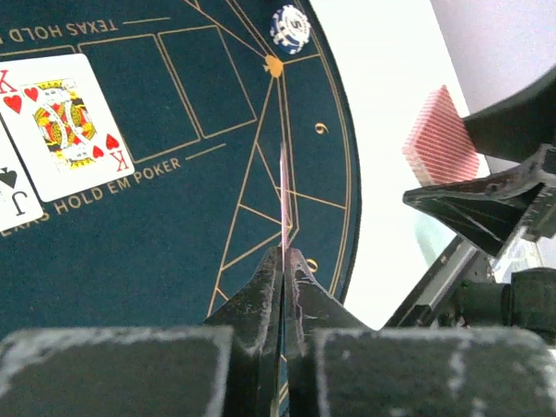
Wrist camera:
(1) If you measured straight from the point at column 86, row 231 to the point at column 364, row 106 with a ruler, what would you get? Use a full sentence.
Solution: The distance separating the point at column 86, row 231 and the point at column 364, row 106 is roughly 337 mm.
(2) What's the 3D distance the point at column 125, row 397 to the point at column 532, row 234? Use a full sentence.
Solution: From the point at column 125, row 397 to the point at column 532, row 234 it is 282 mm.
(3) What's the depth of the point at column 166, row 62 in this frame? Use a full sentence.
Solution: The camera depth at the point at column 166, row 62 is 315 mm.
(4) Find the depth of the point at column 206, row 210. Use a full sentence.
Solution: The point at column 206, row 210 is at a depth of 321 mm.
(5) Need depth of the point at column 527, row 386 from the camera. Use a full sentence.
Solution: The z-distance from the camera to the point at column 527, row 386 is 30 mm.
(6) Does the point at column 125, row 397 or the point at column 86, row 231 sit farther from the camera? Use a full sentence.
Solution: Checking the point at column 125, row 397 against the point at column 86, row 231, the farther from the camera turns out to be the point at column 86, row 231.
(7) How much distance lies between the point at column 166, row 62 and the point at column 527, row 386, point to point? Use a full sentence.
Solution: The Euclidean distance from the point at column 166, row 62 to the point at column 527, row 386 measures 330 mm.
